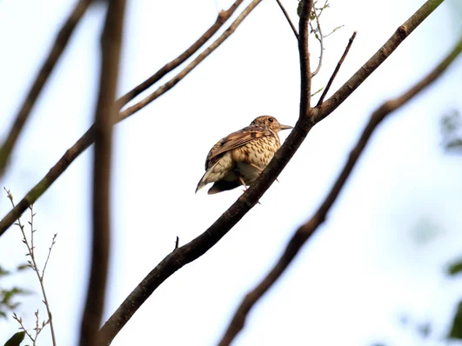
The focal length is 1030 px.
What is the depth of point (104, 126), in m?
1.135
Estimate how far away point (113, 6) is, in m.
1.142
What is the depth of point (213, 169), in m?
2.496
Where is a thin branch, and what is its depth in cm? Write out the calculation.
Location: (337, 69)
Opposite edges: (318, 106), (356, 31)
Apparent size = √((356 - 318)² + (106 - 31)²) = 84 px
Physical size ≈ 13.6 cm
Depth = focal length · physical size / apparent size = 1030 · 13.6 / 84 = 166.8 cm
